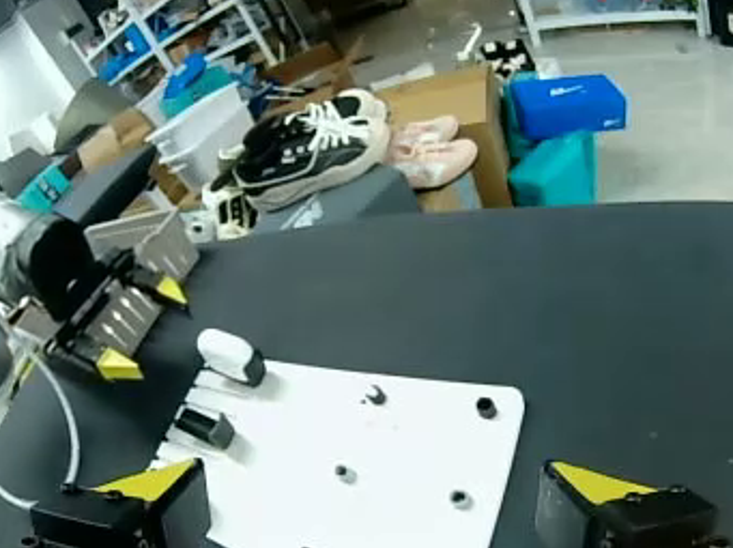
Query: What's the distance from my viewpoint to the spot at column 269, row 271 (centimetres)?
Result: 50 cm.
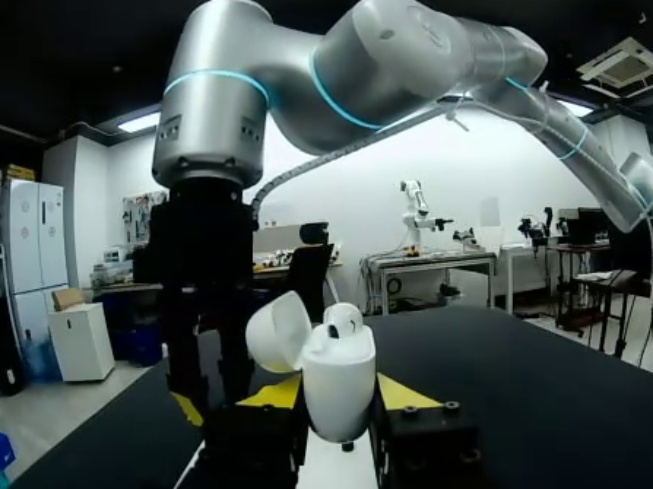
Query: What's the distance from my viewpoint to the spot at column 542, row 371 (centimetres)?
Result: 30 cm.
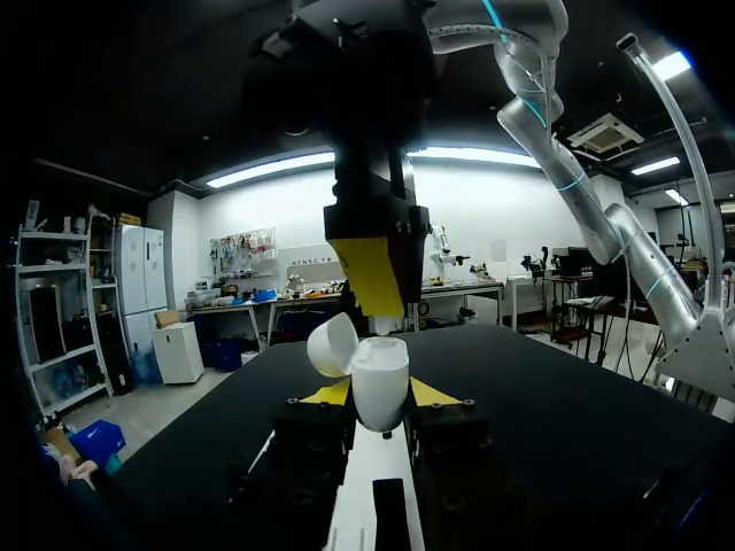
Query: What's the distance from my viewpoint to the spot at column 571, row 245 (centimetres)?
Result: 316 cm.
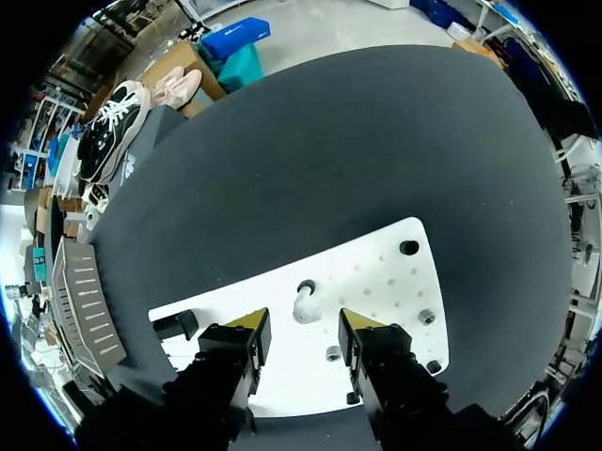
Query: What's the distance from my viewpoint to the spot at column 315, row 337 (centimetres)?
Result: 14 cm.
